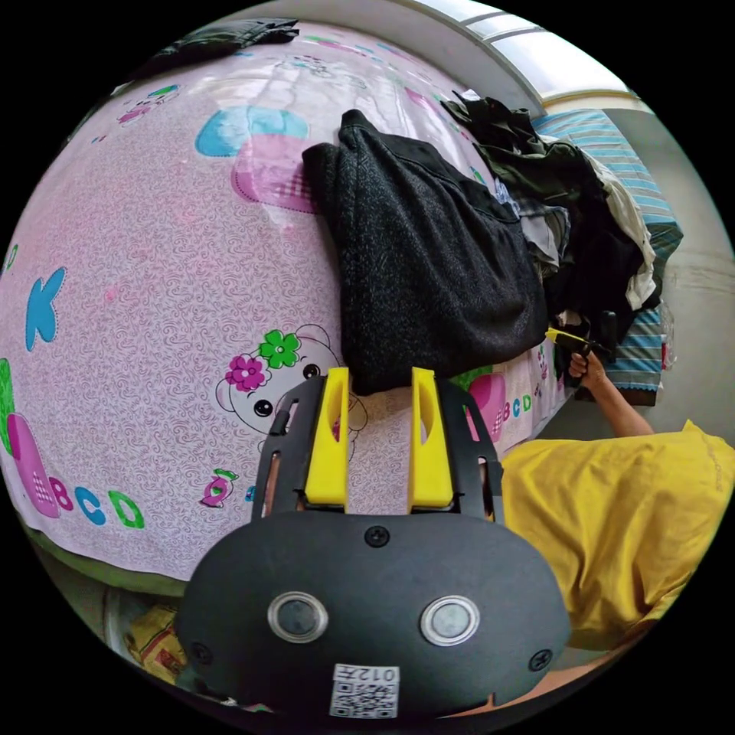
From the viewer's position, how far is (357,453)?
0.17 m

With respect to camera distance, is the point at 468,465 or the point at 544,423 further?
the point at 544,423

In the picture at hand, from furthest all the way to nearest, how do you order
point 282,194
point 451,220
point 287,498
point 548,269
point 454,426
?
point 548,269 > point 451,220 > point 282,194 > point 454,426 > point 287,498

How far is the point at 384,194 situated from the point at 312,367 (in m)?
0.15

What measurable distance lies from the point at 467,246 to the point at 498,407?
22.6cm

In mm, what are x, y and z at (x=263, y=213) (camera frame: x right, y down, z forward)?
(-79, -118, 121)

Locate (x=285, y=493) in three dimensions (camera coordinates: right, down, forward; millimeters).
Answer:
(-28, 39, 61)

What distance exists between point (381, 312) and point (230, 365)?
106 millimetres

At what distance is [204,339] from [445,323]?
17.3cm

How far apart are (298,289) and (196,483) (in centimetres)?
15.3

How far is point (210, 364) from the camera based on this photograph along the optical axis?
0.370ft

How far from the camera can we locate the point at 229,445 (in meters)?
0.12

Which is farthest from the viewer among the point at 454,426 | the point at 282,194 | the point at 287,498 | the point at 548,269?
the point at 548,269

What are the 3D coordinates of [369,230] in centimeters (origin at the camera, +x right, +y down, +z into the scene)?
(-0.1, -10.4, 13.6)

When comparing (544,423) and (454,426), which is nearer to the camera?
(454,426)

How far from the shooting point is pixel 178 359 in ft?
0.33

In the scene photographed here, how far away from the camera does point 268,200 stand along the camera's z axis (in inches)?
4.78

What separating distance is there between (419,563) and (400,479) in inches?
6.56

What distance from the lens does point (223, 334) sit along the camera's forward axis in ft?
0.38

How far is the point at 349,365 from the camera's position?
0.514 ft

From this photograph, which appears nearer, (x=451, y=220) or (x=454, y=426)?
(x=454, y=426)

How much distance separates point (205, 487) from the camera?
0.351 feet

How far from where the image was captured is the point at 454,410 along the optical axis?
3.61 inches
